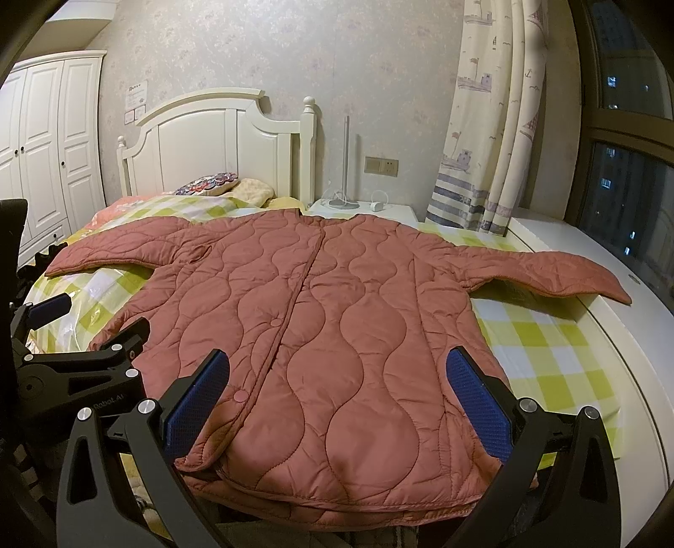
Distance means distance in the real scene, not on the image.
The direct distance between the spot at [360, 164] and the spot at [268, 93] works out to 65.9 cm.
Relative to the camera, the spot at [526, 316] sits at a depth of 35.2 cm.
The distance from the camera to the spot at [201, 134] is 121.0 cm.
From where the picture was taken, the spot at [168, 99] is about 112.5 cm away.
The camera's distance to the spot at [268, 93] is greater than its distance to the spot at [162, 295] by 79.0 cm.
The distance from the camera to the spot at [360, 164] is 127.7 cm.
